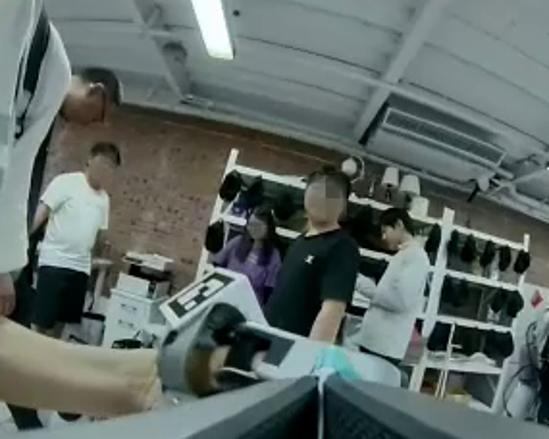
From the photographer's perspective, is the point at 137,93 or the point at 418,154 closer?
the point at 418,154

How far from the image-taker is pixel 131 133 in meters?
3.293

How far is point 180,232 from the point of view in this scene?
10.133ft

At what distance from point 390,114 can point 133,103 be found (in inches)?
116.12

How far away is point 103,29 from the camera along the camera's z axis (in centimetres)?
255.5

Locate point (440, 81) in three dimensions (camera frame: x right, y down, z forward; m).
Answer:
(1.335, -1.170, 2.055)

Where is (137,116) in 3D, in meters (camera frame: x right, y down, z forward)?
(-1.665, -1.236, 3.357)

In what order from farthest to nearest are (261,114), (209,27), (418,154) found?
(261,114), (418,154), (209,27)

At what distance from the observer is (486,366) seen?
7.006 ft

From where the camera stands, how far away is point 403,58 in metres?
1.760

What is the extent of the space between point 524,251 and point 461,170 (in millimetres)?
1128

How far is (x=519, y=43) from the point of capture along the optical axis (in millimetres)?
1370

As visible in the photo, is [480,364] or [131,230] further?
[131,230]

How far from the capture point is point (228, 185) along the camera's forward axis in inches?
94.75

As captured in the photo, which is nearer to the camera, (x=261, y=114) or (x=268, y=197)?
(x=268, y=197)

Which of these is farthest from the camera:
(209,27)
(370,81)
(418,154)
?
(418,154)

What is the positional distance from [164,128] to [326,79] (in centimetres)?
191.1

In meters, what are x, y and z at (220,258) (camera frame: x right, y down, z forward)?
(-0.424, 0.306, 2.276)

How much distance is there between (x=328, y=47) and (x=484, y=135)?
5.685 ft

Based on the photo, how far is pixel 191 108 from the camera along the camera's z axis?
3.315m

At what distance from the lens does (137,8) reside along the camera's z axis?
2.080 m

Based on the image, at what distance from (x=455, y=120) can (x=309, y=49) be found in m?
1.481

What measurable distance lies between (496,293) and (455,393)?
1065mm
